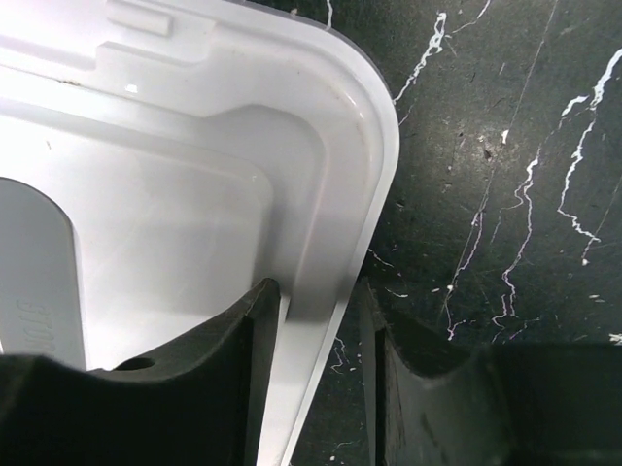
Where along the depth axis is the surface at 312,293, counting from the camera?
=> ~15.2 centimeters
Where along the depth axis is the surface at 13,125, counting from the camera?
=> ~12.5 centimeters
Where along the depth axis is the surface at 458,428, counting from the camera?
=> ~4.2 centimeters
